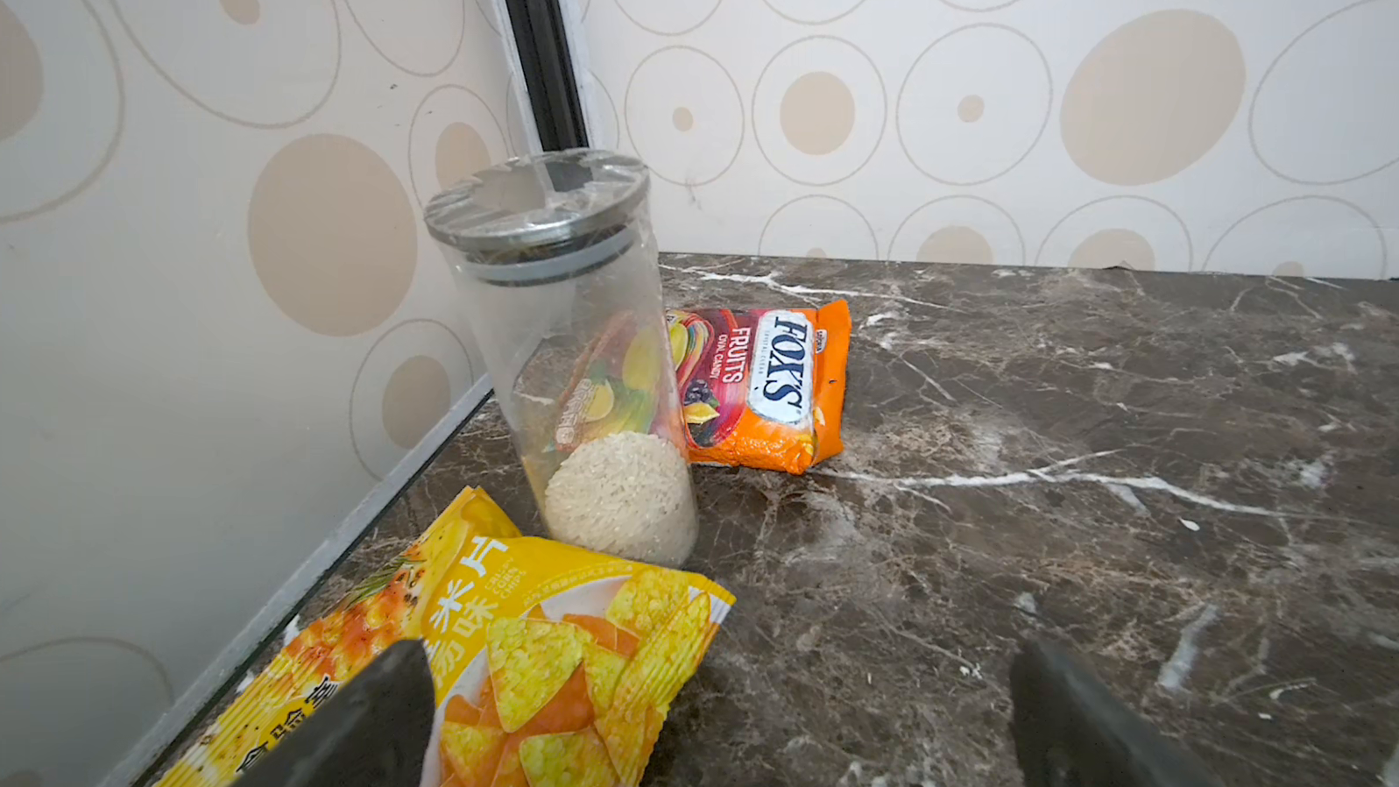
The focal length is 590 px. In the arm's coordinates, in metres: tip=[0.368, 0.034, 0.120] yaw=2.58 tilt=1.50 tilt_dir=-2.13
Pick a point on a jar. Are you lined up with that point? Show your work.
Jar: pixel (547, 235)
Where the gripper would land if it went straight down: below the picture
Offset right in the picture: about -0.045 m
Offset up in the picture: about 0.097 m
Picture right, in the arm's axes = (cos(yaw), sin(yaw)) = (cos(2.58), sin(2.58)) = (-0.846, 0.533)
Picture up, in the arm's axes = (-sin(yaw), cos(yaw)) = (-0.533, -0.846)
Move = offset right * picture right + offset up * picture up = -0.045 * (-0.846, 0.533) + 0.097 * (-0.533, -0.846) = (-0.014, -0.106) m
New position = tip + move = (0.368, 0.034) + (-0.014, -0.106) = (0.354, -0.072) m
Length of the move = sqrt((-0.014)^2 + (-0.106)^2) = 0.107 m
Lined up (within 0.02 m)? 0.107 >= 0.02, so no
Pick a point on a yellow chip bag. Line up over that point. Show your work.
Yellow chip bag: pixel (564, 636)
Where the gripper would land if it went straight down: below the picture
Offset right in the picture: about -0.058 m
Offset up in the picture: about 0.059 m
Picture right, in the arm's axes = (cos(yaw), sin(yaw)) = (cos(2.58), sin(2.58)) = (-0.846, 0.533)
Picture up, in the arm's axes = (-sin(yaw), cos(yaw)) = (-0.533, -0.846)
Move = offset right * picture right + offset up * picture up = -0.058 * (-0.846, 0.533) + 0.059 * (-0.533, -0.846) = (0.018, -0.081) m
New position = tip + move = (0.368, 0.034) + (0.018, -0.081) = (0.386, -0.047) m
Length of the move = sqrt(0.018^2 + (-0.081)^2) = 0.083 m
Lined up before the move (within 0.02 m)? 0.083 >= 0.02, so no
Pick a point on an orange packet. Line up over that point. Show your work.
Orange packet: pixel (757, 363)
Where the gripper would land if it went straight down: below the picture
Offset right in the picture: about 0.011 m
Offset up in the picture: about 0.204 m
Picture right, in the arm's axes = (cos(yaw), sin(yaw)) = (cos(2.58), sin(2.58)) = (-0.846, 0.533)
Picture up, in the arm's axes = (-sin(yaw), cos(yaw)) = (-0.533, -0.846)
Move = offset right * picture right + offset up * picture up = 0.011 * (-0.846, 0.533) + 0.204 * (-0.533, -0.846) = (-0.118, -0.167) m
New position = tip + move = (0.368, 0.034) + (-0.118, -0.167) = (0.250, -0.133) m
Length of the move = sqrt((-0.118)^2 + (-0.167)^2) = 0.204 m
Lined up before the move (within 0.02 m)? 0.204 >= 0.02, so no
